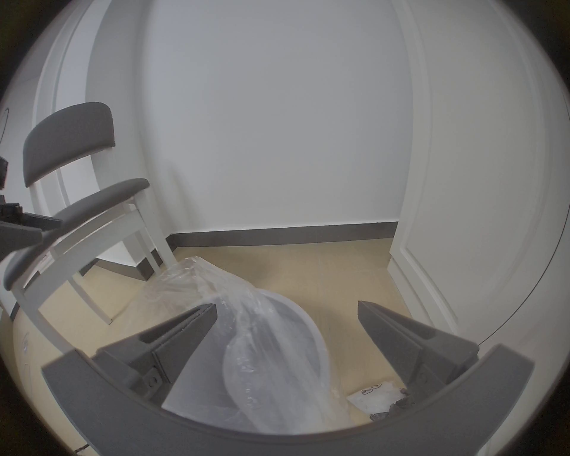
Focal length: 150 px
1. Is it the case that the spot at x=217, y=243 lies farther from the camera than the spot at x=297, y=96?
A: No B: Yes
B: Yes
2. The spot at x=157, y=173 vs the spot at x=166, y=118: is the first one farther from the camera?
A: No B: Yes
B: Yes
3. Does the spot at x=245, y=270 sit beyond the 35 cm mark from the camera?
A: Yes B: No
A: Yes
4. For this image, determine the depth of the spot at x=179, y=107.
A: 44.5 cm B: 30.9 cm
A: 44.5 cm
5. How distant is the spot at x=166, y=118 from the spot at x=245, y=270?
A: 28.9 cm B: 75.0 cm C: 120.9 cm D: 46.5 cm
B: 75.0 cm
6. If I'm looking through this camera, how far away is the spot at x=302, y=295?
A: 90.7 cm B: 48.2 cm C: 13.6 cm D: 25.6 cm
B: 48.2 cm
7. Q: distance between the spot at x=179, y=107 and the spot at x=217, y=243?
A: 130.3 cm B: 92.7 cm C: 66.0 cm D: 46.9 cm
C: 66.0 cm
